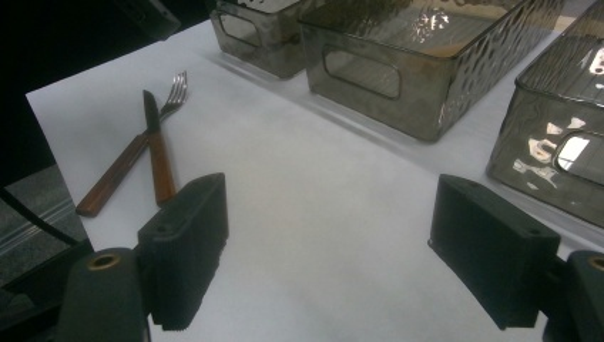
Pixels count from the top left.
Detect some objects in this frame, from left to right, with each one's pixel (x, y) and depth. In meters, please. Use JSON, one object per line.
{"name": "fork with wooden handle", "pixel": [97, 197], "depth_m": 0.258}
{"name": "knife with wooden handle", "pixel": [164, 188], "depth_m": 0.253}
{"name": "gray translucent plastic basket", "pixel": [264, 34], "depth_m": 0.335}
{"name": "gray translucent plastic basket", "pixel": [413, 67], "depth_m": 0.221}
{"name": "gray translucent plastic basket", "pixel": [549, 148], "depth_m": 0.178}

